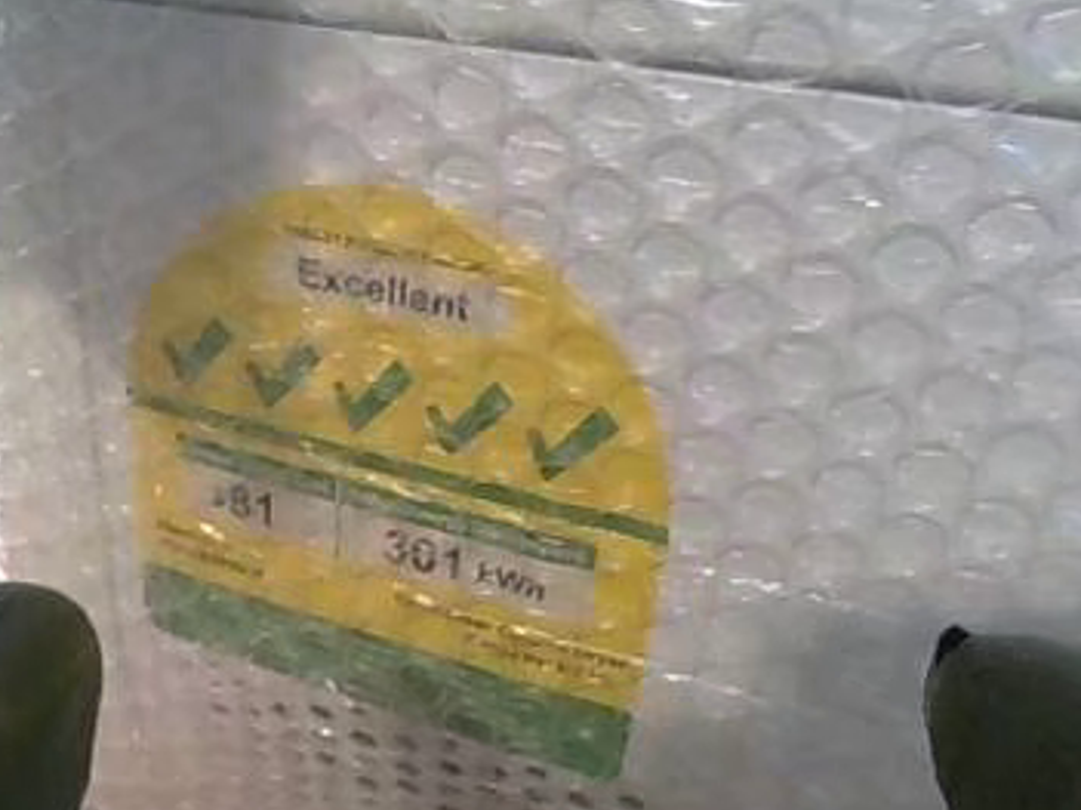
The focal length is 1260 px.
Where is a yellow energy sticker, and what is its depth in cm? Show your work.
Location: (398, 485)
Endpoints: (131, 354), (666, 542)
Size in the image = √((666 - 131)² + (542 - 354)²) = 567 px
Physical size ≈ 8.3 cm
Distance = focal length · physical size / size in the image = 1260 · 8.3 / 567 = 18.4 cm
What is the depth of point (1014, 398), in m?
0.135
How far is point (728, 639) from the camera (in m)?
0.165
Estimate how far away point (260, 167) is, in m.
0.157
